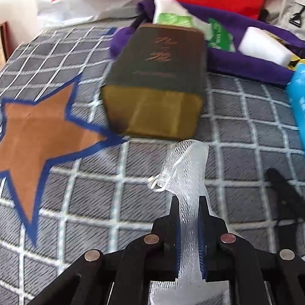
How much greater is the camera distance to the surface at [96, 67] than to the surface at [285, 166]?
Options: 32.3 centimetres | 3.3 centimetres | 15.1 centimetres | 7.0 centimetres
7.0 centimetres
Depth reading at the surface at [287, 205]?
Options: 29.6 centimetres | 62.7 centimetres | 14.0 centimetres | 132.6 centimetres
14.0 centimetres
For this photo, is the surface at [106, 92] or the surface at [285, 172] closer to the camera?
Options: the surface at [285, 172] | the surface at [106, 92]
the surface at [106, 92]
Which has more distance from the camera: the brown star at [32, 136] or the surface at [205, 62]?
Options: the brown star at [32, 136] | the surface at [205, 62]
the brown star at [32, 136]
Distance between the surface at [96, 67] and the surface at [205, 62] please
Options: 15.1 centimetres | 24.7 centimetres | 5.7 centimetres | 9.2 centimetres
15.1 centimetres
